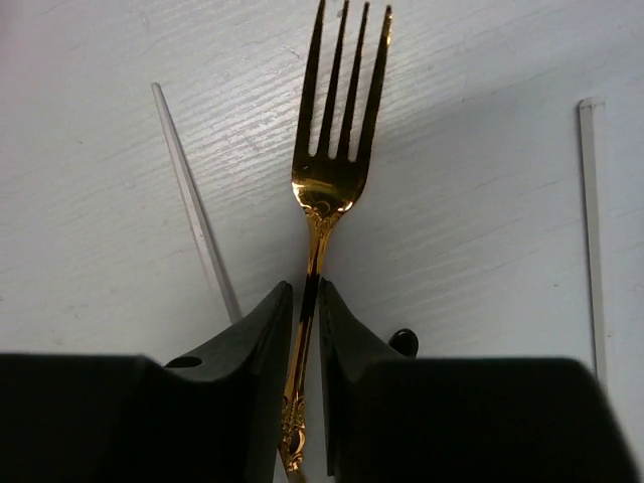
(1) What's the camera's distance to the spot at pixel x=72, y=47? A rough figure will do.
Solution: roughly 13 centimetres
(2) Find out if the spot at pixel x=315, y=26 is farther than 8 centimetres from the camera
Reply YES or NO.
Solution: YES
(3) how far is it the spot at pixel x=468, y=90 to the spot at pixel x=6, y=259
A rough figure will do.
Solution: roughly 18 centimetres
(4) am i right that the spot at pixel x=329, y=172 is further from camera than the spot at pixel x=323, y=328
Reply YES or NO.
Solution: YES
(5) Would you say the spot at pixel x=6, y=259 lies more than 30 centimetres from where the camera is? Reply YES or NO.
Solution: NO
